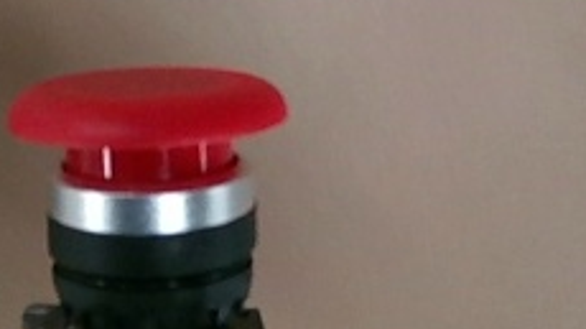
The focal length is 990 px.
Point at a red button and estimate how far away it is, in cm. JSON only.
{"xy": [151, 131], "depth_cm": 13.5}
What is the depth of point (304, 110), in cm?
33.0
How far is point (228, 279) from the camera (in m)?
0.140
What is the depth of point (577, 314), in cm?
34.6
